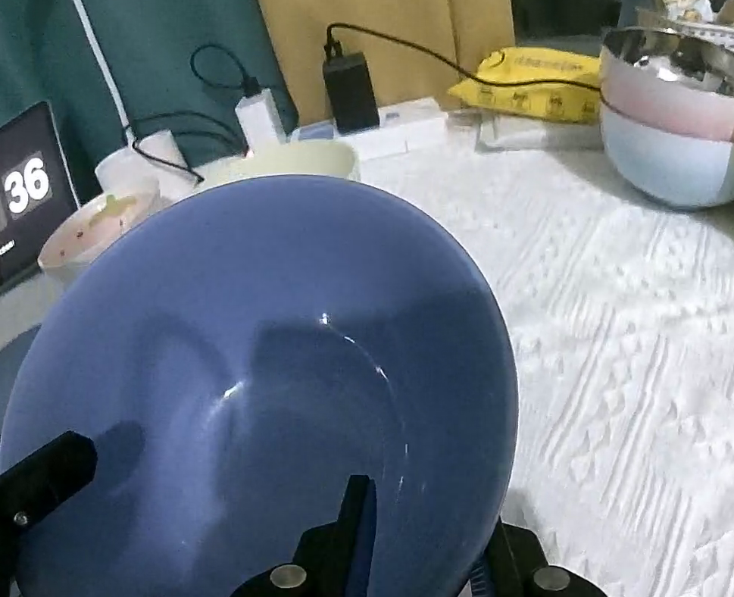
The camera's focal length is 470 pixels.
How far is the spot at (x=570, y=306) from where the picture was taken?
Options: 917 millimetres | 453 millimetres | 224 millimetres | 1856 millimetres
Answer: 224 millimetres
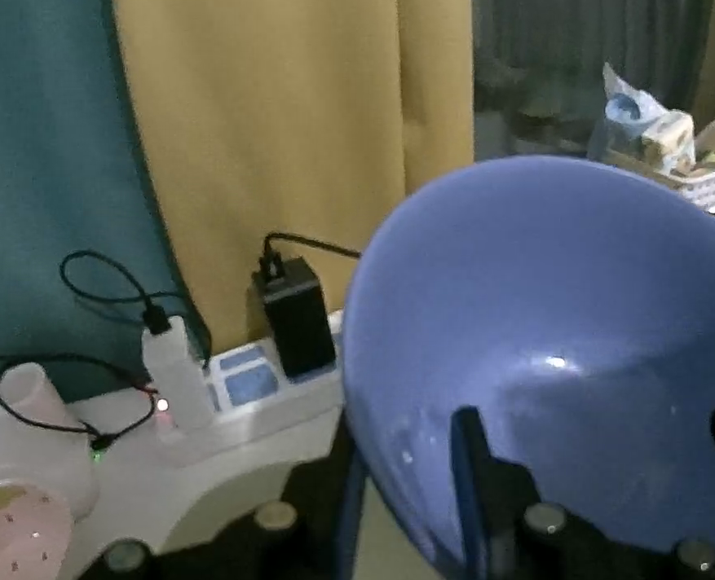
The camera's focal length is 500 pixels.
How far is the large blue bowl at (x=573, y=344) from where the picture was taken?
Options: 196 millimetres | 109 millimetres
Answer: 196 millimetres
